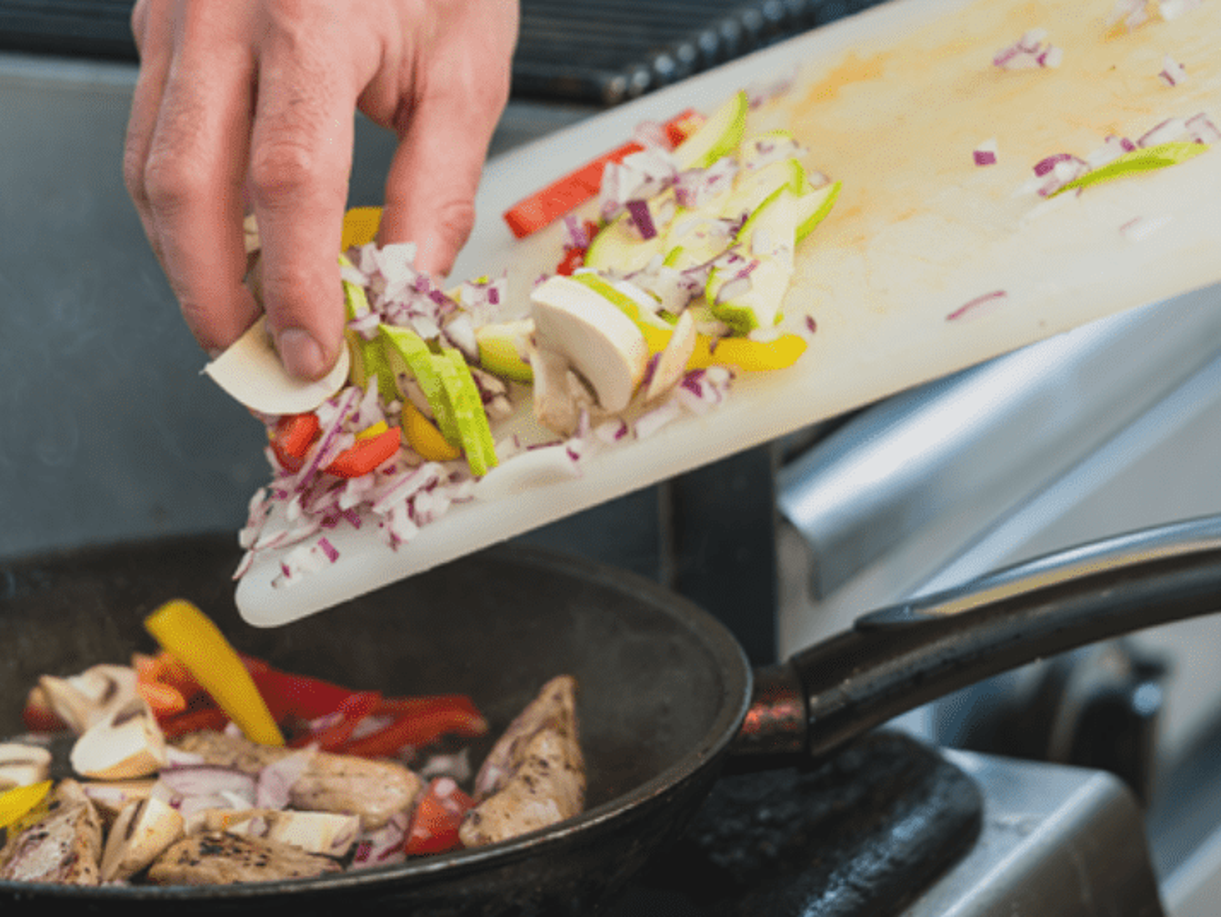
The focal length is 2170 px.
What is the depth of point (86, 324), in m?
0.74
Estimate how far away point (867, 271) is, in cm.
60.1
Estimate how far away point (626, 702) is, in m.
0.63
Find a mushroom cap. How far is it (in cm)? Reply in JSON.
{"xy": [271, 377], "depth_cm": 58.8}
